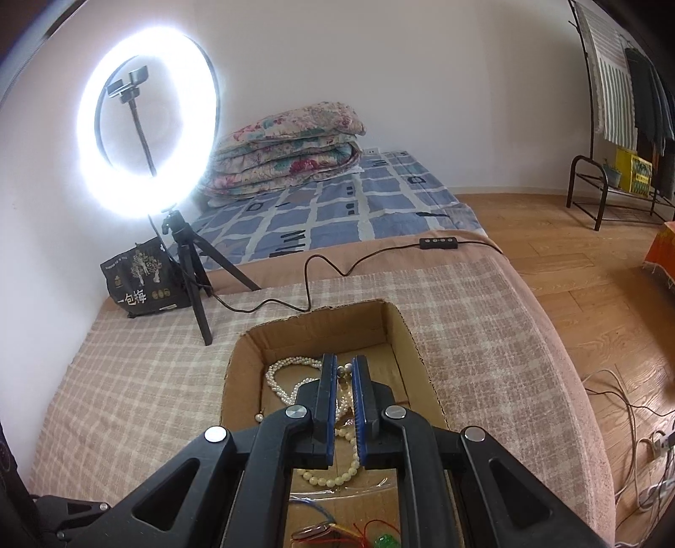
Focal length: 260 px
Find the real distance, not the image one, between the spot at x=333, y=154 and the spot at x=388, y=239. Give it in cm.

63.6

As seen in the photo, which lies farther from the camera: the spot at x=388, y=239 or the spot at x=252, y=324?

spot at x=388, y=239

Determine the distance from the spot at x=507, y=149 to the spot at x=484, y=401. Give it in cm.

166.7

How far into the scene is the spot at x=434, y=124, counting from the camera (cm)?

117.5

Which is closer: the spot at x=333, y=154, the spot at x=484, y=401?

spot at x=484, y=401

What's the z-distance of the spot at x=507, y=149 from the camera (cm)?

118.6

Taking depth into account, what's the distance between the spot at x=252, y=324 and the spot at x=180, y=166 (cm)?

24.4

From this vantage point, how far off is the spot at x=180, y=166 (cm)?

24.1

